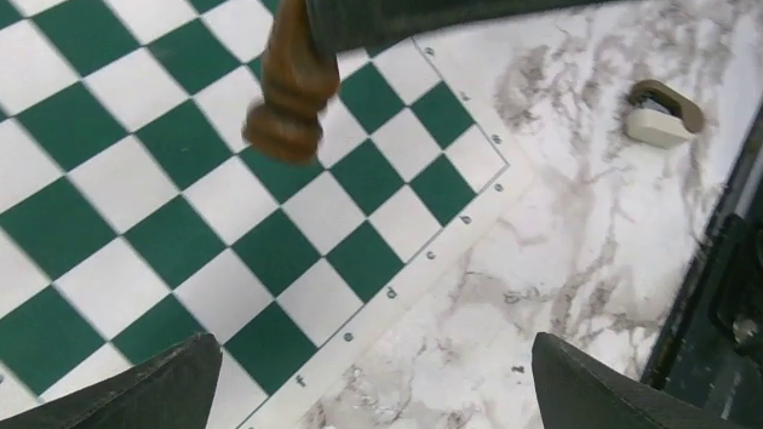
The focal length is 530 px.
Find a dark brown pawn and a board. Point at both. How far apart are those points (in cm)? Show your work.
Dark brown pawn: pixel (282, 132), depth: about 11.2 cm
Board: pixel (97, 233), depth: about 25.5 cm
Gap across the image: about 12.3 cm
Depth gap = 25.5 - 11.2 = 14.3 cm
Total distance = sqrt(gap across the image^2 + depth gap^2) = sqrt(12.3^2 + 14.3^2) = 18.9 cm
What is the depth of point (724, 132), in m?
0.484
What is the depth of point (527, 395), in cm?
34.6
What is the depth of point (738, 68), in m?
0.510
